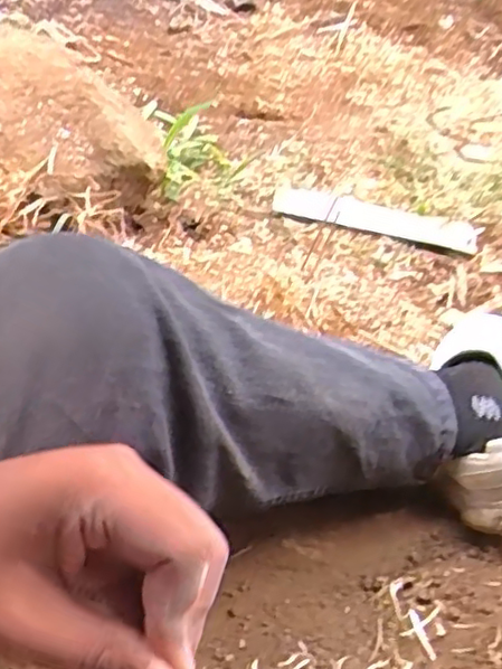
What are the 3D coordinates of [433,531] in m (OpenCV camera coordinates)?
(0.171, 0.185, 0.669)

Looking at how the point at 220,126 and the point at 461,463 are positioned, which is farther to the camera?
the point at 220,126

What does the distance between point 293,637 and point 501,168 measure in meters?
1.369

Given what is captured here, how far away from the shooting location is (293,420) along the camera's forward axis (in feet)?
1.723

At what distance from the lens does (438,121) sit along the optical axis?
6.144ft

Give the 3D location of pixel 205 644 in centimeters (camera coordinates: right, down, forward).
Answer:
(-3.5, 23.4, 52.6)

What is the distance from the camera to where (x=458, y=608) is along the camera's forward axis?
0.605 meters

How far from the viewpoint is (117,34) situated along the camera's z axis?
1.824m

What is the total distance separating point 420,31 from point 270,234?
1.686m

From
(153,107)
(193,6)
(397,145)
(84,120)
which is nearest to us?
(84,120)

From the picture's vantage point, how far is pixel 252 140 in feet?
4.649

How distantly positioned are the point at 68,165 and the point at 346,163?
731 mm

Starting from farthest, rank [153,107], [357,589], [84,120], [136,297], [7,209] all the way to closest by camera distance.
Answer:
[153,107] > [84,120] > [7,209] > [357,589] > [136,297]

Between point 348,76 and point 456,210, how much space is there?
888mm

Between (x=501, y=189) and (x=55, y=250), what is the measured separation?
1.253 metres

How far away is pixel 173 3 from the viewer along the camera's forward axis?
2.253 meters

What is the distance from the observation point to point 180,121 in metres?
1.375

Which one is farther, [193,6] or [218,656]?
[193,6]

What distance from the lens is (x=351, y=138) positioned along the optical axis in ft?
5.204

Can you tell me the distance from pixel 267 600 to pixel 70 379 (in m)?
0.274

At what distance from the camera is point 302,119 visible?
5.353 ft

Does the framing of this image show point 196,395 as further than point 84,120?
No

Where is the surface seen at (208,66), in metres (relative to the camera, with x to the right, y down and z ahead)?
(-0.109, -0.679, 1.834)
